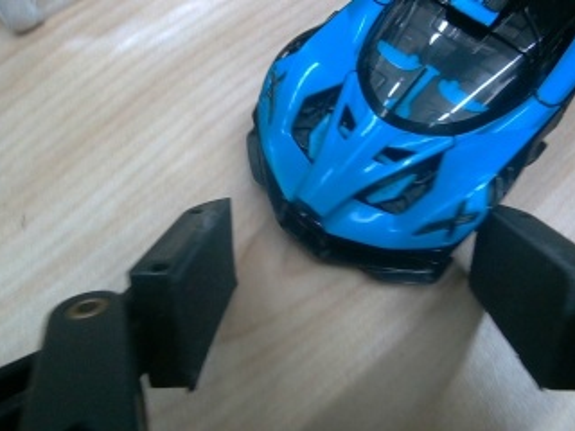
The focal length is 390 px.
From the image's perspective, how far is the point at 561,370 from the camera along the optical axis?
0.208 feet

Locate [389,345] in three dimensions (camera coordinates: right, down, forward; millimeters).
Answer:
(26, 34, 99)

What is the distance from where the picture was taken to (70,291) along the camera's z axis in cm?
11.0

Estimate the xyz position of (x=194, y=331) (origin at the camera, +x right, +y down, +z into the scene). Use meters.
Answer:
(-0.017, 0.021, 0.073)

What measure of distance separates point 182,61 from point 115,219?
59mm

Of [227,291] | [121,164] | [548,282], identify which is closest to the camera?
[548,282]

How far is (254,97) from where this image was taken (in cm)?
12.9

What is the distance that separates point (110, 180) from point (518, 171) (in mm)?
110

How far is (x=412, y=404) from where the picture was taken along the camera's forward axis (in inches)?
3.68

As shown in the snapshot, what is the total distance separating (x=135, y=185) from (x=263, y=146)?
4.9 cm

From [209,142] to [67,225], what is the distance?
0.047 metres

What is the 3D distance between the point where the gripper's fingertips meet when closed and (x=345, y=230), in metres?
0.019

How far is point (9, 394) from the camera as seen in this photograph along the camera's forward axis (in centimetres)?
6.4

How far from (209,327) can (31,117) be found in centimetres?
10.0

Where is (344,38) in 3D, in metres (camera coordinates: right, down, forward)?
(0.013, -0.040, 0.088)

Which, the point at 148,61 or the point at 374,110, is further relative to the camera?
the point at 148,61

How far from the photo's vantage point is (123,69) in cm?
13.6

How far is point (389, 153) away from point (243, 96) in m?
0.065

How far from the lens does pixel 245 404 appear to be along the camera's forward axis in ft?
0.316

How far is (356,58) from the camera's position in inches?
3.41

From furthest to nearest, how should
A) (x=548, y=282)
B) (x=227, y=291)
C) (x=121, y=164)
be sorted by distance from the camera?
(x=121, y=164) > (x=227, y=291) > (x=548, y=282)

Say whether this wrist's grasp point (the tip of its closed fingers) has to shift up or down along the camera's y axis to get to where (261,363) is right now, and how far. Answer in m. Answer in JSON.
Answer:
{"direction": "down", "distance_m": 0.030}

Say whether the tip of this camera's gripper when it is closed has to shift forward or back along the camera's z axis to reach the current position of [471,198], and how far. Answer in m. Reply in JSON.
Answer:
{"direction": "back", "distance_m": 0.034}

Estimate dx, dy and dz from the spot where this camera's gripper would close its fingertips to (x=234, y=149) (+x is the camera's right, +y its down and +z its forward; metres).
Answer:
(-0.035, -0.028, 0.010)

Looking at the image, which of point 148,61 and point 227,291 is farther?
point 148,61

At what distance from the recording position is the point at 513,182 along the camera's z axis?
8.0cm
